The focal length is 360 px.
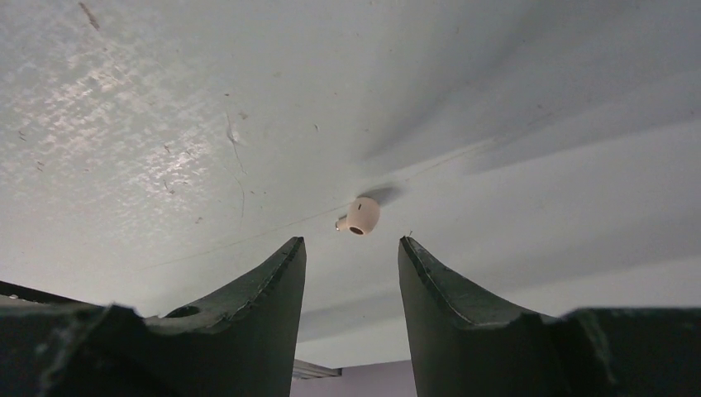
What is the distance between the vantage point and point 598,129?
13.8 cm

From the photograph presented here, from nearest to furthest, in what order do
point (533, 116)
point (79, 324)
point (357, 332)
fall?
point (79, 324) → point (533, 116) → point (357, 332)

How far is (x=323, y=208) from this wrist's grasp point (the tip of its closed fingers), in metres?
0.036

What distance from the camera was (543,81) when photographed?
11.8cm

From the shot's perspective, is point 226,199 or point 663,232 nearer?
point 226,199

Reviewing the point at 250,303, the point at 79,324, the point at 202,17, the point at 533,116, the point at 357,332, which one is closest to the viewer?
the point at 79,324

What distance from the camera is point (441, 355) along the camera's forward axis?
0.076 m

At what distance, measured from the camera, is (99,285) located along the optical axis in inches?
10.40

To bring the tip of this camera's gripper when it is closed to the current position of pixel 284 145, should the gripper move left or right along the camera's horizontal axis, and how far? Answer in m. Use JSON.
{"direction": "left", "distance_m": 0.027}

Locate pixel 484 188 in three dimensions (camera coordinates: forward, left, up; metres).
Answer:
(0.169, -0.062, 0.006)

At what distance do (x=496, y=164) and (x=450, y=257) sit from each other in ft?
0.320

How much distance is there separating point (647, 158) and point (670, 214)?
69 mm

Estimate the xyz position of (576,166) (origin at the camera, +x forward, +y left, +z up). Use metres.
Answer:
(0.157, -0.099, 0.015)

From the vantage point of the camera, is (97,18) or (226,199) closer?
(97,18)

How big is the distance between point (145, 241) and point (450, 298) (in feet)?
0.623

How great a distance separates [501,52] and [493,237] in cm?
13.1

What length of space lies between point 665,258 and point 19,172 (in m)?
0.380

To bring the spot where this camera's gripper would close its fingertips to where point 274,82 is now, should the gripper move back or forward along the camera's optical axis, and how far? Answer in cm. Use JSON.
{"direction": "back", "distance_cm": 3.4}

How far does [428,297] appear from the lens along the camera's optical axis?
8.7 cm

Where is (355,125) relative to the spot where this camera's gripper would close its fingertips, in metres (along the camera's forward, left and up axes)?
(-0.017, -0.001, 0.045)

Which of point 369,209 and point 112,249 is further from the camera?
point 112,249

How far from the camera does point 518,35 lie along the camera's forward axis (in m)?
0.104

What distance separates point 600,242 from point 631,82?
5.47 inches

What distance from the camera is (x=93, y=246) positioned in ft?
0.686

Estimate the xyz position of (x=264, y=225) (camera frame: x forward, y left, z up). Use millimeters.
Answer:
(193, 48, -14)

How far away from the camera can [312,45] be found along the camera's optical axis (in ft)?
0.344

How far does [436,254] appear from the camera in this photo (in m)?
0.231
